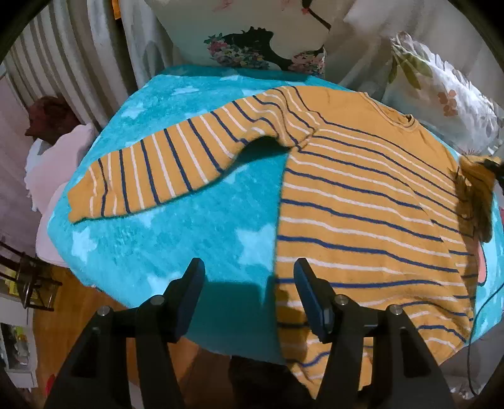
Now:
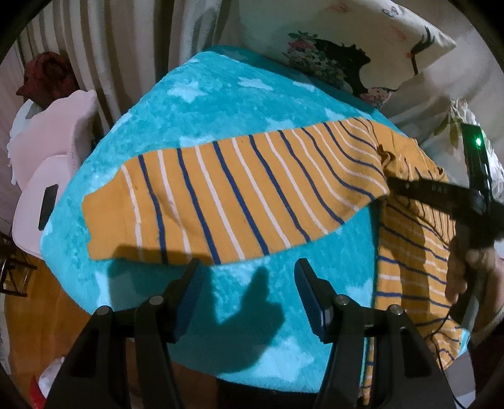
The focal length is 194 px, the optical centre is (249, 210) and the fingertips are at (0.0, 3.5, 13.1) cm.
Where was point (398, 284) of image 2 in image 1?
[314, 228]
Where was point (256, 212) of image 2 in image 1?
[158, 178]
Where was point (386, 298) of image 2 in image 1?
[289, 242]
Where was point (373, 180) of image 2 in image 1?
[256, 128]
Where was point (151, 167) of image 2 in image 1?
[104, 164]
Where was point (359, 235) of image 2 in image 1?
[256, 182]
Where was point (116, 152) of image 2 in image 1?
[90, 161]
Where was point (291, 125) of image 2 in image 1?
[203, 112]
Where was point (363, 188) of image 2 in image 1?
[244, 137]
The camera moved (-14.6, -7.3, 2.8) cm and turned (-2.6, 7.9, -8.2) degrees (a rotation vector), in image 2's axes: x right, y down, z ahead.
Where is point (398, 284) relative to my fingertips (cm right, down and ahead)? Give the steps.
Same point in image 1: (314, 228)
Lens distortion: too large to triangulate
Estimated depth ≈ 17.9 cm
Right of the camera ≈ 18.9 cm
Down from the camera ≈ 9.4 cm
Offset = (right, down, depth) - fingertips = (18.9, 9.4, 17.9) - (0.0, 3.5, 13.1) = (18.9, 5.9, 4.8) cm
If I closed now, would that point be between the fingertips? no
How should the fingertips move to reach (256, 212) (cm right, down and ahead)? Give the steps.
Same point in image 1: (158, 178)
Lens distortion: too large to triangulate
Estimated depth ≈ 17.7 cm
Right of the camera = (x - centre x) * depth / focal length = (256 - 249) * 17.7 / 194 = 0.6 cm
Down from the camera = (y - centre y) * depth / focal length = (212 - 210) * 17.7 / 194 = 0.2 cm
Offset = (right, down, depth) - fingertips = (0.6, 0.2, 17.7) - (0.0, 3.5, 13.1) = (0.6, -3.3, 4.6) cm
If I closed now, would that point be between the fingertips? no
